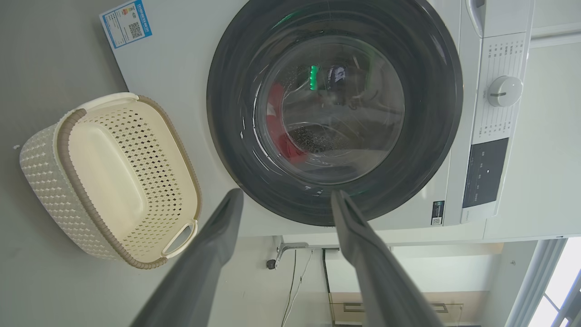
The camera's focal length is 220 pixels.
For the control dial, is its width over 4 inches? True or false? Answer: False.
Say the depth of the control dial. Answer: About 13.3 inches.
